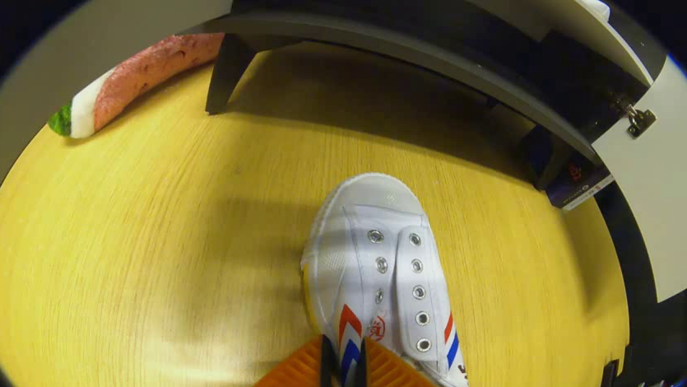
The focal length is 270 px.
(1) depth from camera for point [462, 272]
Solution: 20.1 centimetres
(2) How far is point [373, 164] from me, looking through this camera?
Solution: 24.9 centimetres
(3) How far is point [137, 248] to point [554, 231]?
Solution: 47.6 centimetres
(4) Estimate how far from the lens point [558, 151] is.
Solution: 28.1 centimetres
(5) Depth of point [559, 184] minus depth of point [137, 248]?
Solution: 17.3 centimetres
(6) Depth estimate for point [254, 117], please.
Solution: 24.7 centimetres
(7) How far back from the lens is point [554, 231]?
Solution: 28.8 centimetres
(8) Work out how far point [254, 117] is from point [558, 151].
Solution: 39.3 centimetres
